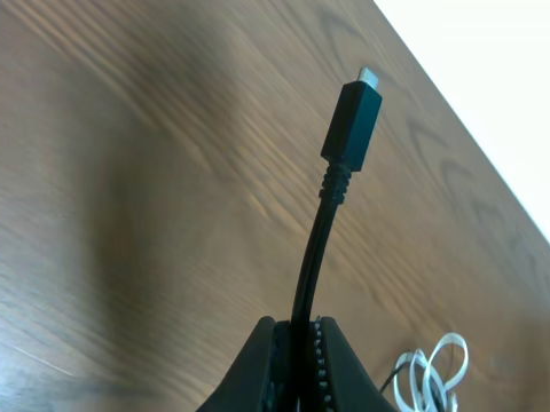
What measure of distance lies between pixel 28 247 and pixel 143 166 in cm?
10.3

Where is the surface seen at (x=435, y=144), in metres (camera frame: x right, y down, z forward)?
(0.248, -0.094, 0.558)

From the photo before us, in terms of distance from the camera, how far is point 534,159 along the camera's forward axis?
1.972ft

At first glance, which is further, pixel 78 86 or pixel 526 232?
pixel 526 232

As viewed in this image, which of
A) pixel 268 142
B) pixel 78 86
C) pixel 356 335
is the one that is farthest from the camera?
pixel 356 335

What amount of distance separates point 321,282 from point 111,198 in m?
0.230

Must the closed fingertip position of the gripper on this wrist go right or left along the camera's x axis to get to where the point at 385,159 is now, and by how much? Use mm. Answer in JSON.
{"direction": "right", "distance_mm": 143}

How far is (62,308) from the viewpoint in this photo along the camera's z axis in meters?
0.281

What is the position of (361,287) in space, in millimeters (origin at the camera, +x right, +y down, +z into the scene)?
(105, 99, 446)

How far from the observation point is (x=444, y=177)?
0.561 m

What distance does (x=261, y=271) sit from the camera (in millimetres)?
374

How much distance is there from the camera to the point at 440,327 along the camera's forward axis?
0.523 metres

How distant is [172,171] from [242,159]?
7.2cm

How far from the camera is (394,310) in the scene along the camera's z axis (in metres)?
0.474

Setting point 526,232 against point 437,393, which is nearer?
point 437,393

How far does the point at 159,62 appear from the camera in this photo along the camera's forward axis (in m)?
0.338

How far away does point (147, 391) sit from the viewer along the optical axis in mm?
307

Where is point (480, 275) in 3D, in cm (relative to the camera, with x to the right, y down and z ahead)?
(34.1, 11.5, 59.4)

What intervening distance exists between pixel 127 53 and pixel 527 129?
57.4 centimetres

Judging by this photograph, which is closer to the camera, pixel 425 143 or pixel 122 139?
pixel 122 139

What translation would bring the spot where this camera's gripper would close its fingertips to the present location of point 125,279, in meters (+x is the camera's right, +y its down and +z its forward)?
(-0.125, 0.026, 0.211)

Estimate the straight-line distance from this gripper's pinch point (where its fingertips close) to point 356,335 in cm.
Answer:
37.1

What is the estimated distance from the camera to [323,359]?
73 mm

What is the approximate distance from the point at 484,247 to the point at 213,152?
1.634 ft

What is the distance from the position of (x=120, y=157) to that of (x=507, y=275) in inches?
25.88

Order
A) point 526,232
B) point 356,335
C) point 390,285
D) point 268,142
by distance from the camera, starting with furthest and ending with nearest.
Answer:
point 526,232 > point 390,285 > point 356,335 > point 268,142

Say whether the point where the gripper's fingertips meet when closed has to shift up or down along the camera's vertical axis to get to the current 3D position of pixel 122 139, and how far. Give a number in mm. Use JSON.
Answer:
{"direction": "up", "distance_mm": 89}
